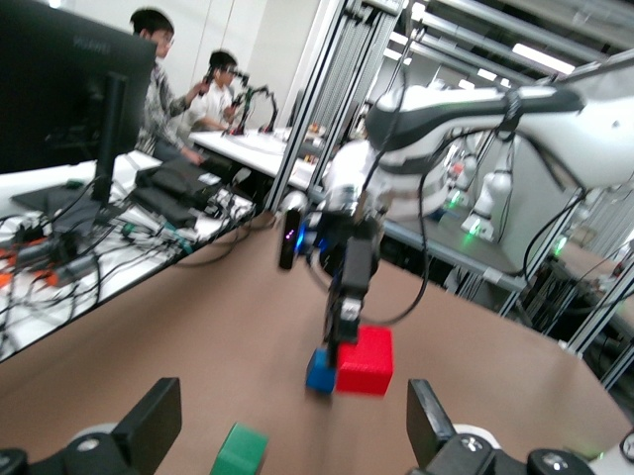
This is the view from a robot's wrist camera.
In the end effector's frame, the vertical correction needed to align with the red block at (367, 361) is 10 centimeters down.
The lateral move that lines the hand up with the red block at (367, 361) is 6 centimeters right.
